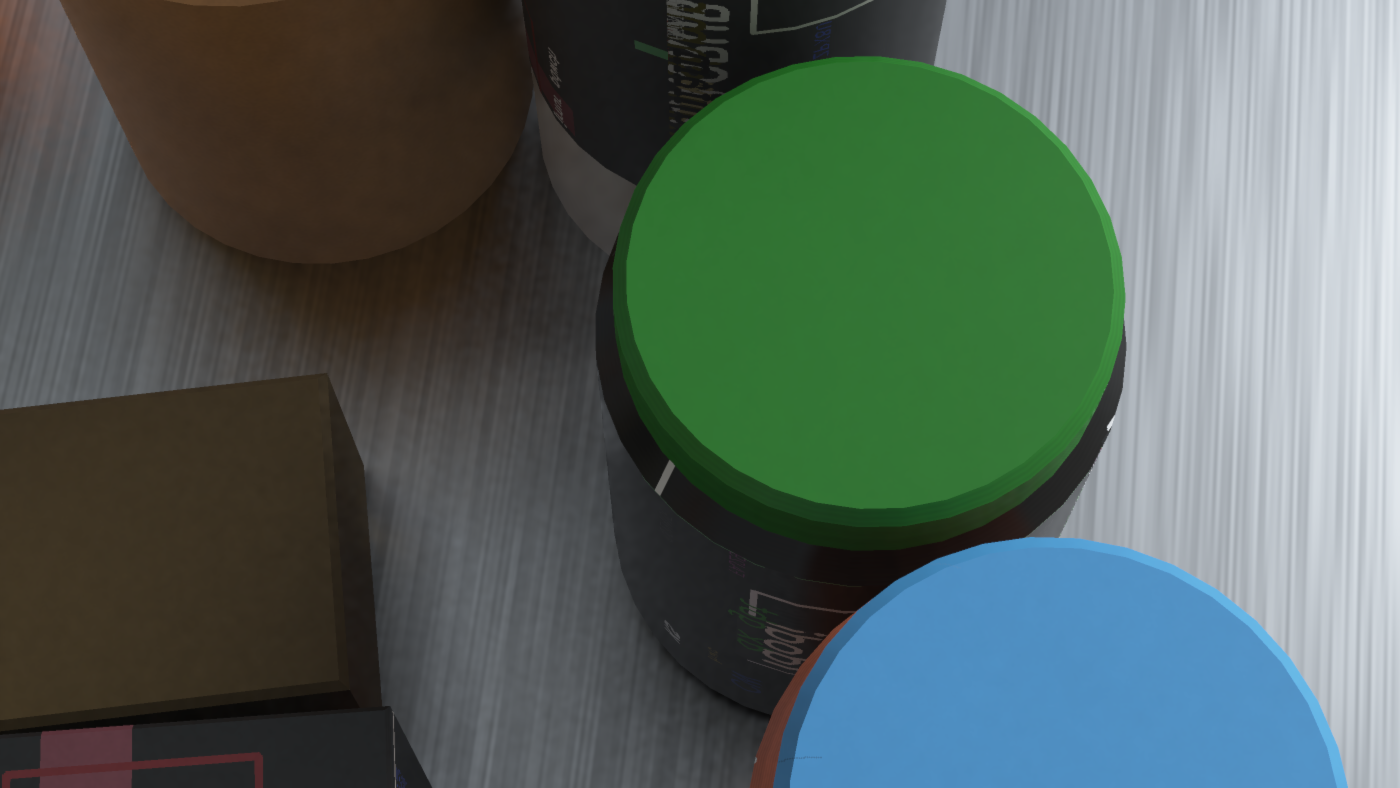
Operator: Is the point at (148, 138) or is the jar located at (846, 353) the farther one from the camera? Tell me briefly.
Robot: The point at (148, 138) is the farther one.
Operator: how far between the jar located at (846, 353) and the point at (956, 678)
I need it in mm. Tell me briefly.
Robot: About 53 millimetres apart.
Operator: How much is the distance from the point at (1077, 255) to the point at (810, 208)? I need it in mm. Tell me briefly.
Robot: Estimated: 39 millimetres.
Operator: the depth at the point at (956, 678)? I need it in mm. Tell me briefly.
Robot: 303 millimetres.
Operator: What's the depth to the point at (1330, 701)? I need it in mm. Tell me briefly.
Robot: Its depth is about 432 millimetres.
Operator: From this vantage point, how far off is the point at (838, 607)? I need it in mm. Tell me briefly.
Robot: Approximately 353 millimetres.
